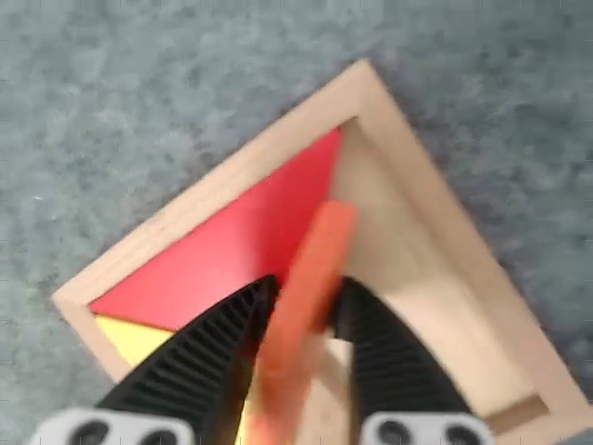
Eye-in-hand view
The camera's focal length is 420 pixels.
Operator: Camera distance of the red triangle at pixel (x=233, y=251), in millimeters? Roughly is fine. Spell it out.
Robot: one hundred thirty-one millimetres
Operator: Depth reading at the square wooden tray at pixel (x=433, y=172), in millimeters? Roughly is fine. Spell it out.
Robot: one hundred eleven millimetres
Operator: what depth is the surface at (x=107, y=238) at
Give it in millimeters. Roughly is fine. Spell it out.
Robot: one hundred forty-one millimetres
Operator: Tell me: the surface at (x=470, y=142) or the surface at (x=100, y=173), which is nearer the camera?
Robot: the surface at (x=470, y=142)
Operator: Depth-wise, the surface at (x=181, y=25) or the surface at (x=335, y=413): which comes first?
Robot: the surface at (x=181, y=25)
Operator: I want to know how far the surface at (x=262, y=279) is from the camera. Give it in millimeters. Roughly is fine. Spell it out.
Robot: one hundred twenty-five millimetres
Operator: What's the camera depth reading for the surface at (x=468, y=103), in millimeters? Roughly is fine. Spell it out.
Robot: one hundred ten millimetres
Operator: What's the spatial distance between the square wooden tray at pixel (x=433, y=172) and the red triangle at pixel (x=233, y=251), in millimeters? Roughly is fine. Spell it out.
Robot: sixty-three millimetres
